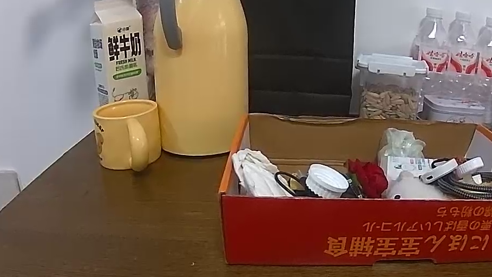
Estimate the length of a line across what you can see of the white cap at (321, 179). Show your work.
True size ≈ 4.2 cm
Endpoints: (307, 173), (346, 192)
Apparent size = √((346 - 307)² + (192 - 173)²) = 43 px
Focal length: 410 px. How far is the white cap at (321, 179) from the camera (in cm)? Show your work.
Distance = focal length · true size / apparent size = 410 · 4.2 / 43 = 40.0 cm
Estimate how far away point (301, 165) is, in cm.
54.9
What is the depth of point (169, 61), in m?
0.52
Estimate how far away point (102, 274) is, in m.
0.33
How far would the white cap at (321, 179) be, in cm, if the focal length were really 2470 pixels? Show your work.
Distance = focal length · true size / apparent size = 2470 · 4.2 / 43 = 241.3 cm
